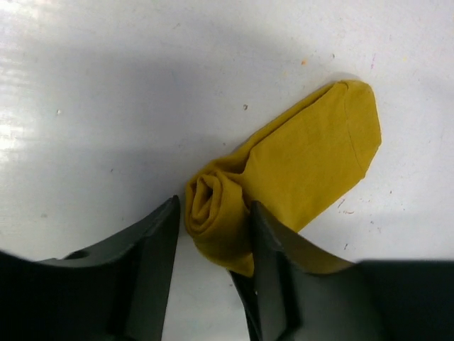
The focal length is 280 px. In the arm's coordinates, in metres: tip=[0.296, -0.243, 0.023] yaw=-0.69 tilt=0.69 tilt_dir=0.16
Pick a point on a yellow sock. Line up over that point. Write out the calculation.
Yellow sock: pixel (309, 155)
Where the gripper would land: (214, 205)
Gap right in the picture ~ 0.067 m
Gap up in the picture ~ 0.016 m
Picture right, in the arm's axes = (cos(yaw), sin(yaw)) = (cos(-0.69), sin(-0.69)) = (0.771, -0.637)
Picture up, in the arm's axes = (-sin(yaw), cos(yaw)) = (0.637, 0.771)
Move = gap right * picture right + gap up * picture up = 0.067 * (0.771, -0.637) + 0.016 * (0.637, 0.771) = (0.062, -0.030) m
Goal = tip + move = (0.296, -0.243) + (0.062, -0.030) = (0.358, -0.273) m
Distance to move = sqrt(0.062**2 + (-0.030)**2) = 0.069 m
Lined up before the move (within 0.02 m)? 0.069 >= 0.02, so no
